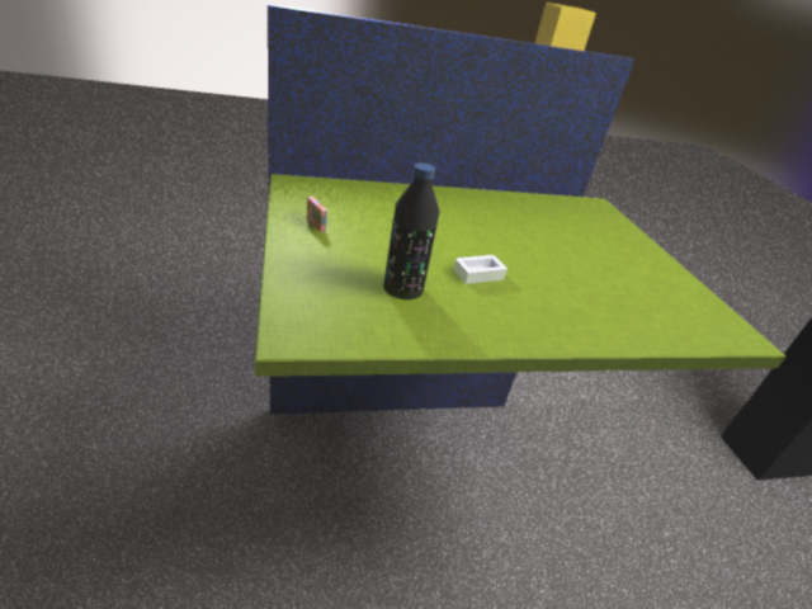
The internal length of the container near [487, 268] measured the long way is 6.4 cm.
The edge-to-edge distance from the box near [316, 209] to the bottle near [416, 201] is 18.4 cm.
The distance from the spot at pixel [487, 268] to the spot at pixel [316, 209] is 33.4 cm.
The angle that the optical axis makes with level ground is 35 deg.
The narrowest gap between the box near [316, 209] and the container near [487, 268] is 25.2 cm.
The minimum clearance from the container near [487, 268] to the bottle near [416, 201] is 8.1 cm.
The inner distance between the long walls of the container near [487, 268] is 3.1 cm.
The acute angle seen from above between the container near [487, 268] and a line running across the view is 23 deg.
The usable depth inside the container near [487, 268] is 1.5 cm.
